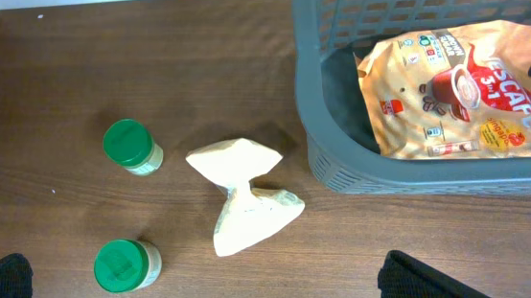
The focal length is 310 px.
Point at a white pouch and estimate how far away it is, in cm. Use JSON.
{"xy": [234, 160], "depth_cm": 44.1}
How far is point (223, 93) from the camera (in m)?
0.54
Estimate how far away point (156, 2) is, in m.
0.62
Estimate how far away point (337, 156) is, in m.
0.20
